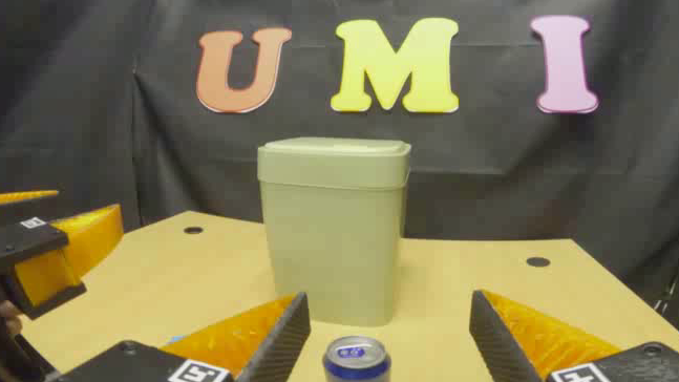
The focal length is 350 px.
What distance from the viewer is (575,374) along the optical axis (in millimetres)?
61

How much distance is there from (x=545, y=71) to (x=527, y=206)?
41.1 cm

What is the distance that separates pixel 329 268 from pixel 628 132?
2.683 ft

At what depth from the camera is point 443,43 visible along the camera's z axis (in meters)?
0.794

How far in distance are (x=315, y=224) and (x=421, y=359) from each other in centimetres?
26.1

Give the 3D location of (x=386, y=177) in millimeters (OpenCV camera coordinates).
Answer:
(58, -18, 412)

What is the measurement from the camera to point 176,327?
446mm

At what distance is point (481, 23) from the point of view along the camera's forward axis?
0.740 meters

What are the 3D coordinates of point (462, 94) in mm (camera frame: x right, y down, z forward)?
(319, -284, 804)

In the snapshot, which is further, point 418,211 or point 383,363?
point 418,211

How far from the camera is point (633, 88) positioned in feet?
1.895

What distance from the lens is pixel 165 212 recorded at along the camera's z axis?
3.689 ft

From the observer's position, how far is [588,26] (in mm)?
591

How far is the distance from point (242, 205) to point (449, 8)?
90.1cm

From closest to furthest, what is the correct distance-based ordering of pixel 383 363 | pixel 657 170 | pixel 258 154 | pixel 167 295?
pixel 383 363 < pixel 258 154 < pixel 167 295 < pixel 657 170

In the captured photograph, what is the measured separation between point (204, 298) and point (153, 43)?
1005 mm

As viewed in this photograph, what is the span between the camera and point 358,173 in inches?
16.25

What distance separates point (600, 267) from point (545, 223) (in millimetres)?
242

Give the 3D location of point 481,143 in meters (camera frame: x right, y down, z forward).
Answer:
(0.366, -0.136, 0.805)

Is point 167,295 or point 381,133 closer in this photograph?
point 167,295

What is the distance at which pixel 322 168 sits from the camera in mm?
420

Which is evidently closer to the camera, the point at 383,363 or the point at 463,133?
the point at 383,363

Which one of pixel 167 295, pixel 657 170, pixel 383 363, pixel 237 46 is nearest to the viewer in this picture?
pixel 383 363
